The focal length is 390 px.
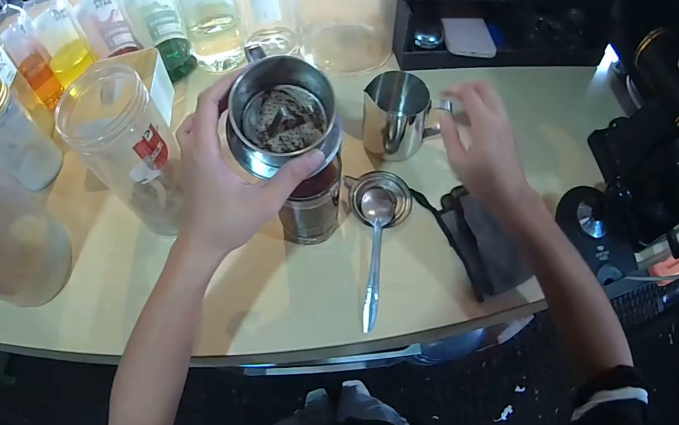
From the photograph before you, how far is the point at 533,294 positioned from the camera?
412 mm

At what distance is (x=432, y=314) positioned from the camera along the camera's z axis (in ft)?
1.334

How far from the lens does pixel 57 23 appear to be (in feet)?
1.439

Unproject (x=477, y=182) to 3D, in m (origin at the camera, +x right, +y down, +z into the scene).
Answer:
(0.129, -0.026, 0.346)

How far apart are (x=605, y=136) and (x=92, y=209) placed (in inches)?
29.73

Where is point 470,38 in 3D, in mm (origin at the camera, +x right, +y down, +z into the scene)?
(208, -258, 530)

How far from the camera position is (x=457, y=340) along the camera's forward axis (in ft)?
3.466

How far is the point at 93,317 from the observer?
15.51 inches

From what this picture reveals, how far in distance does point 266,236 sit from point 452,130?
233 millimetres

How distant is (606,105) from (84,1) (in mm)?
852

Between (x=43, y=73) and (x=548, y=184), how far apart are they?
0.793 m

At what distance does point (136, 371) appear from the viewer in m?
0.273

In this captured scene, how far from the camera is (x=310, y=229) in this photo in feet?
1.320

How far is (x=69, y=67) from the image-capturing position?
18.80 inches

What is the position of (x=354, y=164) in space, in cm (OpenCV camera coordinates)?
(1.9, -5.9, 48.4)

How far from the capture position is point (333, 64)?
1.840ft
